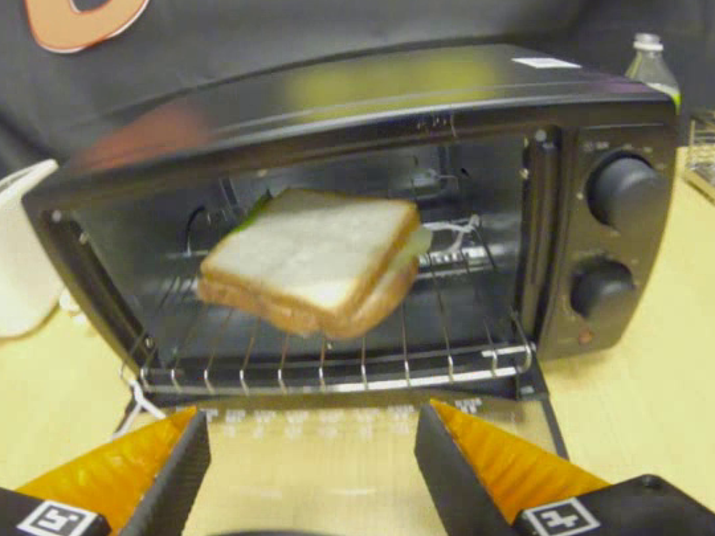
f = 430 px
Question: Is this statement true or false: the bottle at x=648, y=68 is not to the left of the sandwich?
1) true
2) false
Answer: 1

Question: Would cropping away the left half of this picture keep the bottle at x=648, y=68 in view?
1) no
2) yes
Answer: 2

